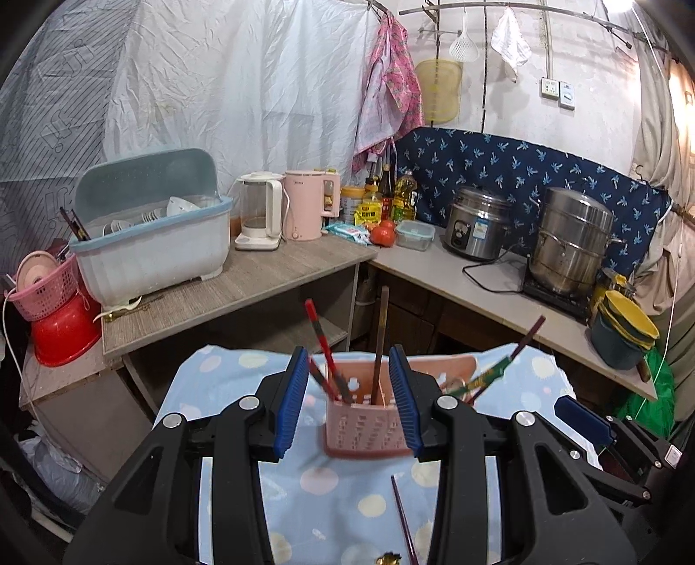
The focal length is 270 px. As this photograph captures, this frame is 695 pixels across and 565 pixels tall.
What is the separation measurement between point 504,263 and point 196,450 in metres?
1.17

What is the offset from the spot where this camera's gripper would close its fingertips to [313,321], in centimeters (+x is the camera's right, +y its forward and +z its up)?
(-3.5, 14.3, -0.6)

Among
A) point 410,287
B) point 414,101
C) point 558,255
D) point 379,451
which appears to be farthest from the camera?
point 414,101

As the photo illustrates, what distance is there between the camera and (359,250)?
2.793 feet

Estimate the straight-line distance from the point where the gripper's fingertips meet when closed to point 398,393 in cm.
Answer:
4.0

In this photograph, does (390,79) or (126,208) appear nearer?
(126,208)

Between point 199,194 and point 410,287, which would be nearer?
point 199,194

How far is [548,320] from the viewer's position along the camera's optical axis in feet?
2.01

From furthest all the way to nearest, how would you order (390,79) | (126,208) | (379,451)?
(390,79)
(126,208)
(379,451)

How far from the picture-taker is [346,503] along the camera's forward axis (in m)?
0.25

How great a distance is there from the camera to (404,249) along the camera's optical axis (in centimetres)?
98.0

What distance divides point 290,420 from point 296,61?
1.13 metres

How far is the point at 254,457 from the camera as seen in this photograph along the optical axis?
0.06 meters

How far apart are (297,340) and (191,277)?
48.9cm

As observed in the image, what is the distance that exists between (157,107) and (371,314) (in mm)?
1084

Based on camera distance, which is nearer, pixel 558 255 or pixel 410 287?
pixel 558 255

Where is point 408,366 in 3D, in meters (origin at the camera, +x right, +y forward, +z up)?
(0.024, 0.102, -0.034)

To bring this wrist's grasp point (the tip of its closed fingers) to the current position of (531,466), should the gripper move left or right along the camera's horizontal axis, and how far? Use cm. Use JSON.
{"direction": "right", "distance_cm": 4.8}

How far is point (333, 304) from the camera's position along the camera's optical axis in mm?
1030

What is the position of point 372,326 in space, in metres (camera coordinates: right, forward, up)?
(0.104, 1.136, -0.190)

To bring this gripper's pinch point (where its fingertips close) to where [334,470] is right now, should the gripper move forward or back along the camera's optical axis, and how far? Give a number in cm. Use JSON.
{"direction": "forward", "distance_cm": 16.1}

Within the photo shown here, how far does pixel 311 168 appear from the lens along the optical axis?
1034mm

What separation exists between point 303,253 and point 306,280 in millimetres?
152

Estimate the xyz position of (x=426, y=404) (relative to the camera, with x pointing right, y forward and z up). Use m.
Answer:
(0.026, 0.079, -0.040)

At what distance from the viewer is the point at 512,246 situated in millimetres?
1096

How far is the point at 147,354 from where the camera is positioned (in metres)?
0.48

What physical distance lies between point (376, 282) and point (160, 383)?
32.16 inches
